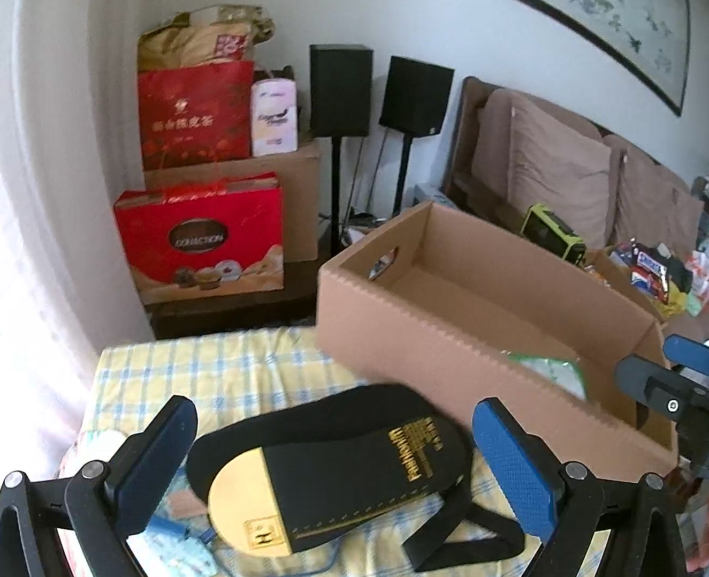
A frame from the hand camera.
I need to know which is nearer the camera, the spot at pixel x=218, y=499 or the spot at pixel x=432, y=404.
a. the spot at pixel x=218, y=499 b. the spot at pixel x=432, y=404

a.

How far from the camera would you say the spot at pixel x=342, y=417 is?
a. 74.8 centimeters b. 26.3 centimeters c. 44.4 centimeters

b.

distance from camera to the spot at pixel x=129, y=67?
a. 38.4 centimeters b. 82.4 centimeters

a.

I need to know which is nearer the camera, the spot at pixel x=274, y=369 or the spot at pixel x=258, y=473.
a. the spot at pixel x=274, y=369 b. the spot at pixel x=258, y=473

b.

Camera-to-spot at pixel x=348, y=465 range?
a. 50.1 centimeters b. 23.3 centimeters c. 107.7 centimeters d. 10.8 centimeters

b.

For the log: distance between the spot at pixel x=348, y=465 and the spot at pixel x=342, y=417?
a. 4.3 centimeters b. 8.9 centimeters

a.

